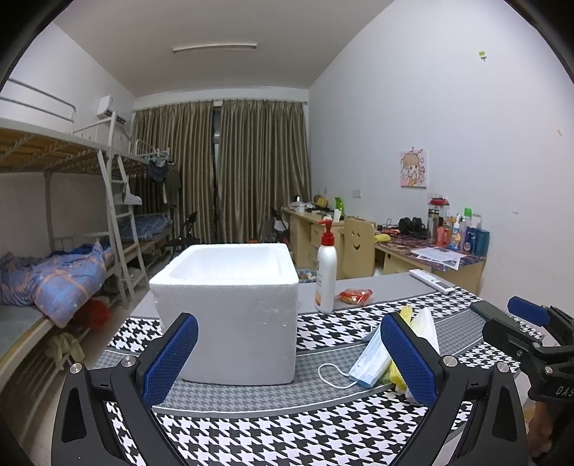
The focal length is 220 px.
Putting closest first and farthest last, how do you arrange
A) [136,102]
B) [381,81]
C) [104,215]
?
1. [381,81]
2. [104,215]
3. [136,102]

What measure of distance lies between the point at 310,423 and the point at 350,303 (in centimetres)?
33.4

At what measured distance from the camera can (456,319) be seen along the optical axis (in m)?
0.388

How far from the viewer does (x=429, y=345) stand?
0.074 m

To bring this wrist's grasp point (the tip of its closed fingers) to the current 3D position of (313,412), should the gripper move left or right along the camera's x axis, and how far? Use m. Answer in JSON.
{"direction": "right", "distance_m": 0.031}

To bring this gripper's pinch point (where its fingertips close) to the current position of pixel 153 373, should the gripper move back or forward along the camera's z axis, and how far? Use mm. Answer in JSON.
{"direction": "back", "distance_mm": 70}

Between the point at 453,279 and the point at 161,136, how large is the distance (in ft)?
14.300

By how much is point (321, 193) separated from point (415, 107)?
7.366ft

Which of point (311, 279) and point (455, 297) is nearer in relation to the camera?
point (455, 297)

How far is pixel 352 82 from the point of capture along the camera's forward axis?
2.055 metres

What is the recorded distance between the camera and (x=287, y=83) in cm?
327.9

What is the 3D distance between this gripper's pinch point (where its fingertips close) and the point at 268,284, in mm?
98

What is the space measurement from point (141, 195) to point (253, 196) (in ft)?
6.849

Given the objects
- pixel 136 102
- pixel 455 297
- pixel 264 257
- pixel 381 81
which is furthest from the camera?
pixel 136 102

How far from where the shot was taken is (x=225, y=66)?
8.247ft

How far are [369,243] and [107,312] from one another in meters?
1.992

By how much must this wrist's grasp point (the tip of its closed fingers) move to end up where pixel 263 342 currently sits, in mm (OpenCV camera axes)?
(-30, 75, 113)

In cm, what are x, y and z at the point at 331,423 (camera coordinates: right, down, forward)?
(5.1, 20.9, 20.1)

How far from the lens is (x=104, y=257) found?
3.836 ft

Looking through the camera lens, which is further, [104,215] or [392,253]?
[104,215]

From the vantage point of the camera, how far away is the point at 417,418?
0.183 meters

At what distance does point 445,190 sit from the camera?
1.193 meters

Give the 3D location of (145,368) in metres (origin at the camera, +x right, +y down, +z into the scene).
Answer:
(-0.053, 0.044, 0.060)

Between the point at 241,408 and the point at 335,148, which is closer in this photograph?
the point at 241,408

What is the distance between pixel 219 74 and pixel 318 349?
13.553 feet

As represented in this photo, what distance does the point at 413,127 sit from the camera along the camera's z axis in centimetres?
136.2

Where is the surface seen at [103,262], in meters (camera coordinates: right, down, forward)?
(-1.290, 0.088, 1.132)
